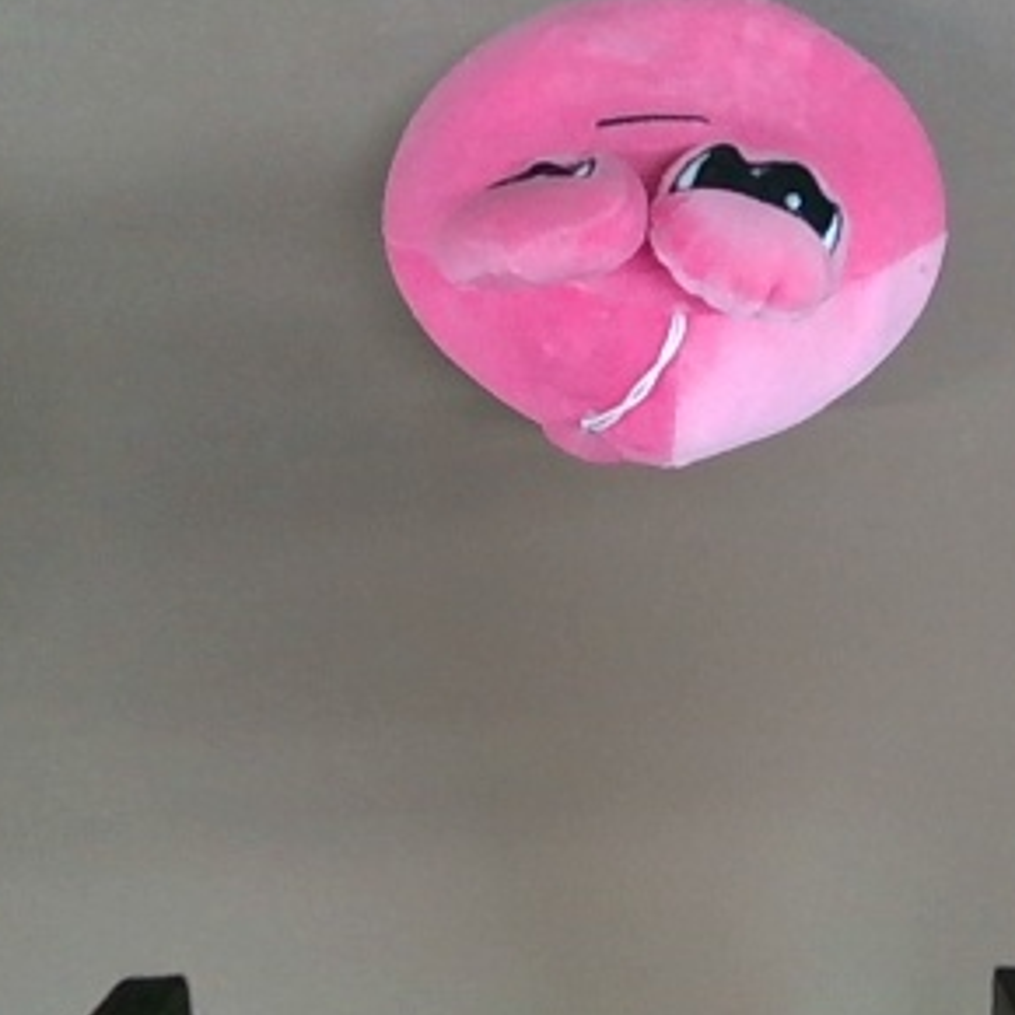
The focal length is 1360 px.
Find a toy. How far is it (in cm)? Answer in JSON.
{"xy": [670, 208], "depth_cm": 37.2}
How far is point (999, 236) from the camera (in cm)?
53.9
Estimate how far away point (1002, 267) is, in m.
0.544
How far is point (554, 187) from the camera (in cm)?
36.2
